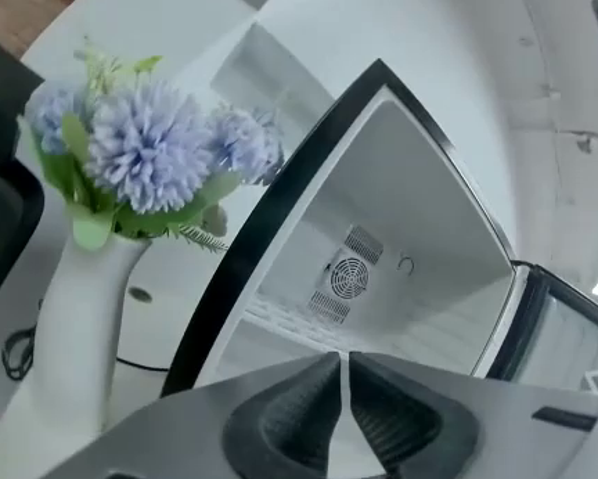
Estimate how far the little round fan seen at (346, 277) lies from pixel (314, 224) in the physical scene. Reply in plain English.
Answer:
Estimated: 12.0 cm.
Tell me if the little round fan seen at (346, 277) is beyond 98 cm from the camera. (Y/N)
Answer:
N.
Measure how far pixel (182, 105) and pixel (155, 346) are from each other. Reply in plain English.
Answer:
Looks like 45.7 cm.
